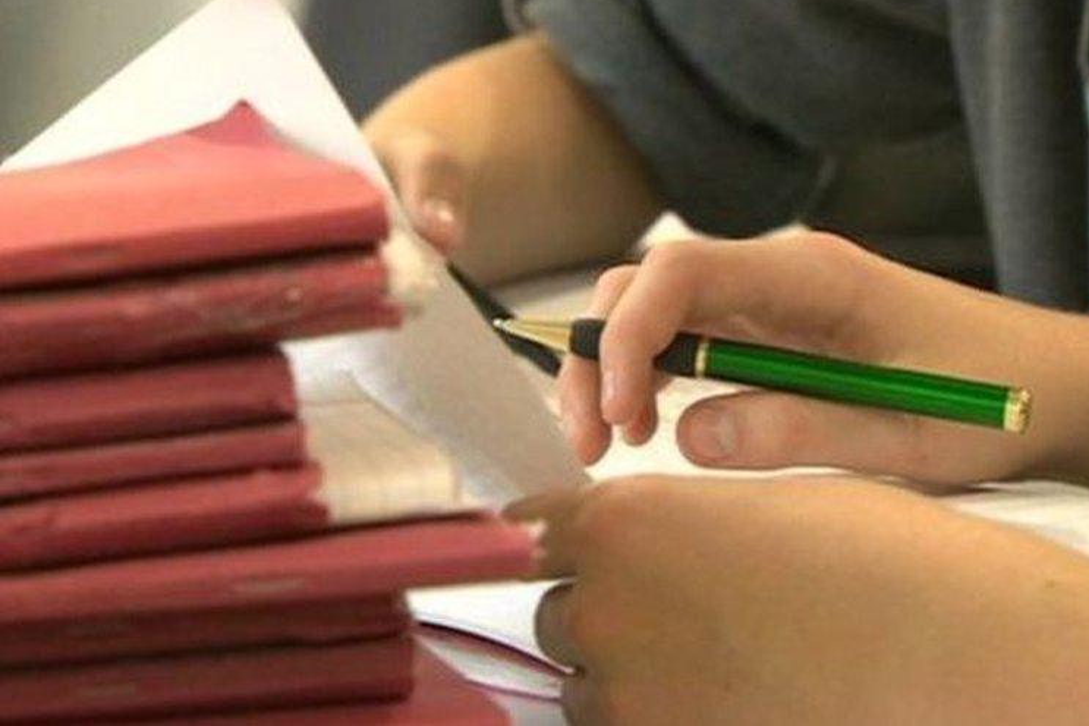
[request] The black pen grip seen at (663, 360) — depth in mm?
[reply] 947mm
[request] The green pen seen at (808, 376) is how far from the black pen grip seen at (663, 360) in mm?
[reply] 37mm
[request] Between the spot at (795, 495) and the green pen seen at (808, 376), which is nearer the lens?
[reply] the spot at (795, 495)
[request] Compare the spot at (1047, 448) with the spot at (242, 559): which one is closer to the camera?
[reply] the spot at (242, 559)
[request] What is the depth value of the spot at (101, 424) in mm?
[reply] 693mm
